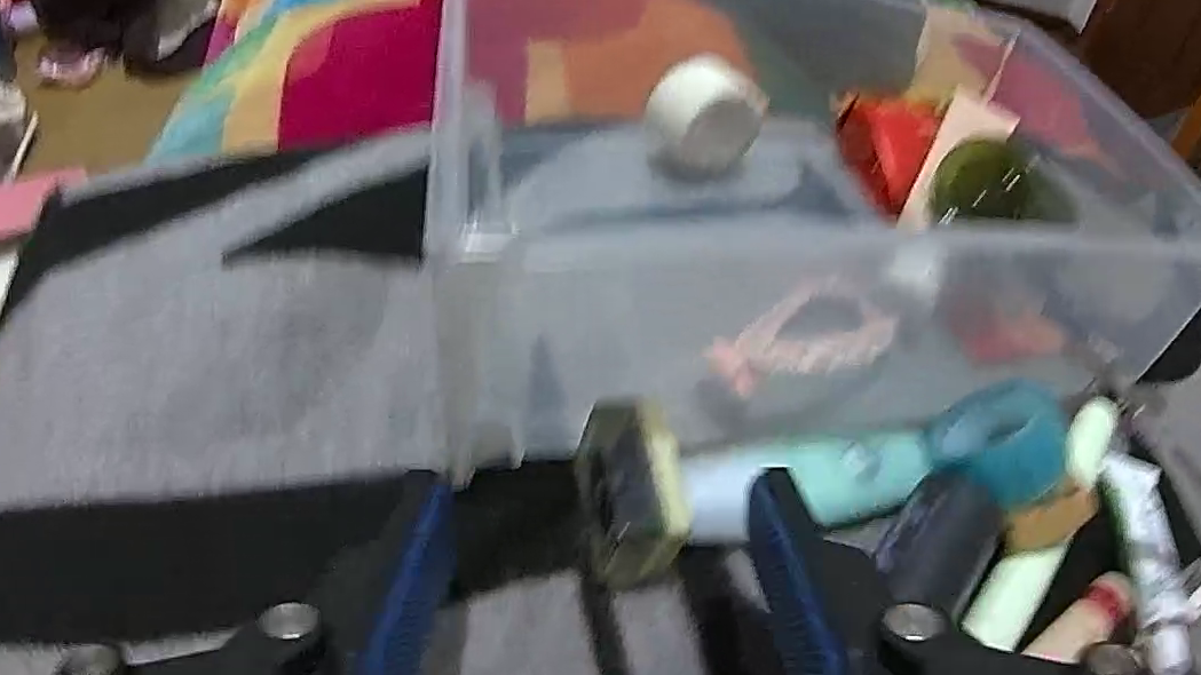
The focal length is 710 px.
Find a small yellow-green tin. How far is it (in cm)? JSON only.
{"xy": [632, 502], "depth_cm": 14.1}
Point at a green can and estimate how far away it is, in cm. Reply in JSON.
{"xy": [992, 184], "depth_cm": 20.1}
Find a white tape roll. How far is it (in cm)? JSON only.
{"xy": [704, 121], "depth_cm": 25.4}
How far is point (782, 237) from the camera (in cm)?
12.9
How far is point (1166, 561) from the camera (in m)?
0.138
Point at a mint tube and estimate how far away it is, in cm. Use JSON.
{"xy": [866, 478], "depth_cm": 16.4}
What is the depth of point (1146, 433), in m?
0.199
